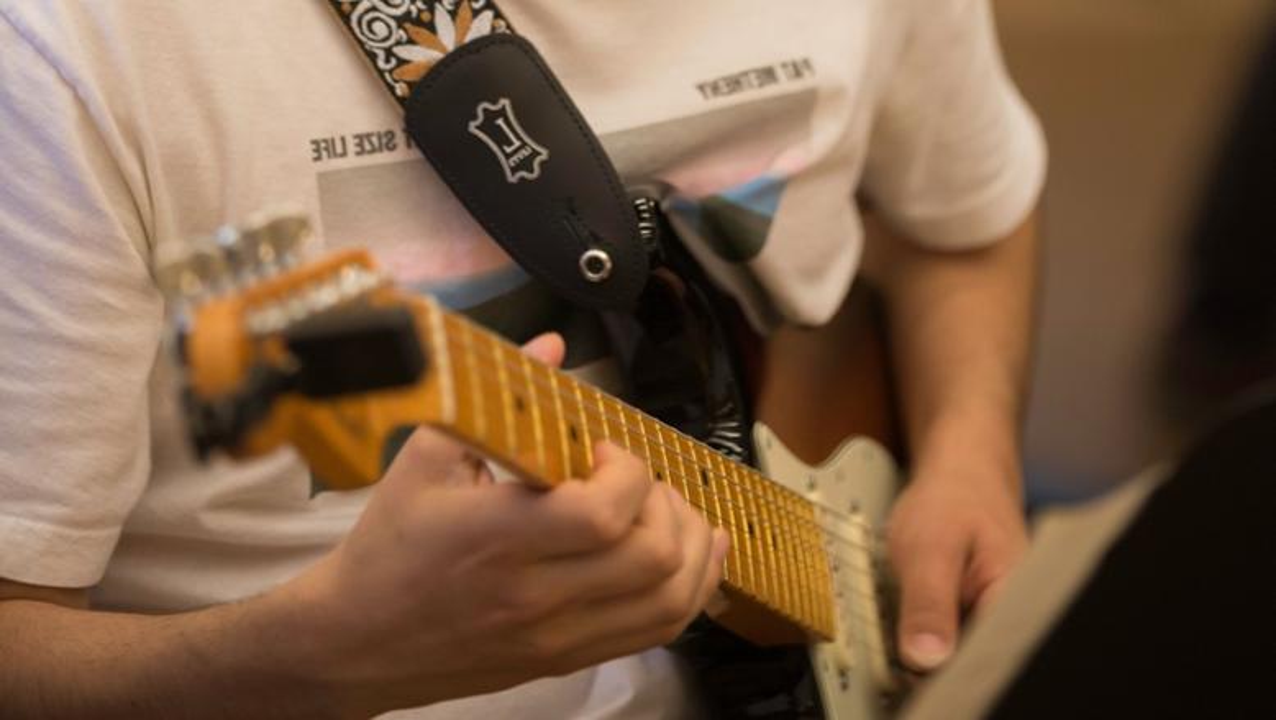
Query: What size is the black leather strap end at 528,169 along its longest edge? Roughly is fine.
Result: Approximately 0.2 m
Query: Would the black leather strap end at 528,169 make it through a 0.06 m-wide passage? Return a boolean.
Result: False
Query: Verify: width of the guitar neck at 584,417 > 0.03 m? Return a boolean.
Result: True
